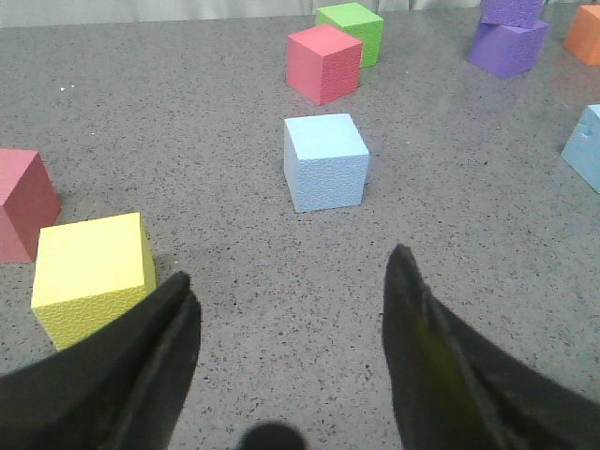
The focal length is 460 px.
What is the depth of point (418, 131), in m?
0.499
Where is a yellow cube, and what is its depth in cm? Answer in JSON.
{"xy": [91, 274], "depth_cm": 27.1}
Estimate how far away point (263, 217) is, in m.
0.395
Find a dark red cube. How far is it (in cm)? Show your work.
Position in the image: (24, 202)
Edge pixels: (30, 150), (30, 262)
Apparent size = 262 − 150 = 112 px
Actual size ≈ 8.3 cm
Distance from the camera = focal length × actual size ÷ apparent size = 460 × 8.3 ÷ 112 = 34.1 cm
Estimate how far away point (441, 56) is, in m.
0.631
